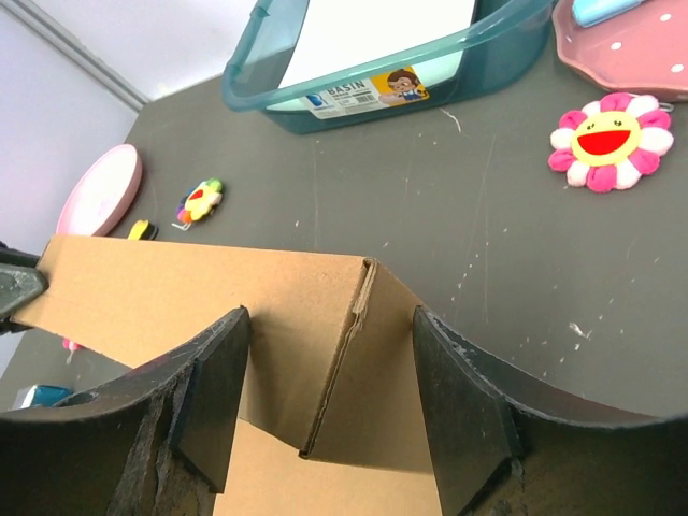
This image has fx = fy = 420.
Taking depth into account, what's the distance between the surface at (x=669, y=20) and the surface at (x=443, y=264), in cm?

Approximately 23.7 cm.

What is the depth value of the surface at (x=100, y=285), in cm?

About 21.8 cm from the camera.

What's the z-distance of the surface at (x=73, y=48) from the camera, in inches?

That's 29.8 in.

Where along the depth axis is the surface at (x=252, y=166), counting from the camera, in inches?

Close to 20.6 in.

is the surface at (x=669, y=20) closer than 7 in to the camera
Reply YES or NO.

NO

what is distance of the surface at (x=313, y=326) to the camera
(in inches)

5.2 in.

